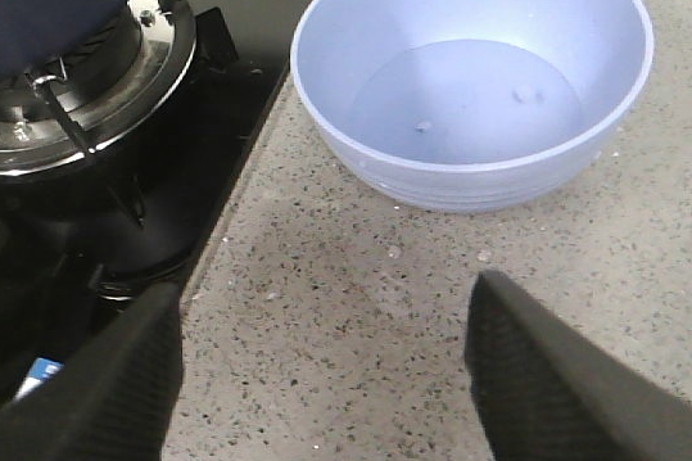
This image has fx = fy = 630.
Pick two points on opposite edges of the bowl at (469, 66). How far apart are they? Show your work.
Real size ≈ 13.9 cm
Opposite edges: (292, 71), (648, 71)
Size in the image = 648 - 292 = 356 px
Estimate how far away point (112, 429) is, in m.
0.080
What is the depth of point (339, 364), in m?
0.260
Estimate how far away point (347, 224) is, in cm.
30.3
